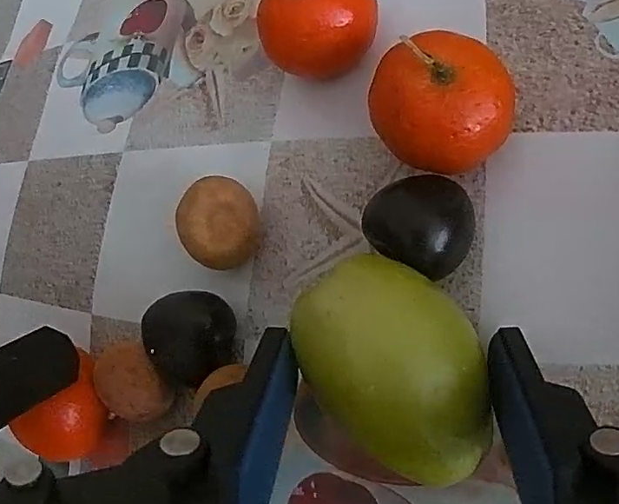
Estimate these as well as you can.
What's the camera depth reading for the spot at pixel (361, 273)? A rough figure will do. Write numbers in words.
eleven centimetres
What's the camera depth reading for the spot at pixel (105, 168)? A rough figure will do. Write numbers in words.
nineteen centimetres
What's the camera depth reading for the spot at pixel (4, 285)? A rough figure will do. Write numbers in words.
twenty-one centimetres
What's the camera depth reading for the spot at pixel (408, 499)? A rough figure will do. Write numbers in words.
twelve centimetres
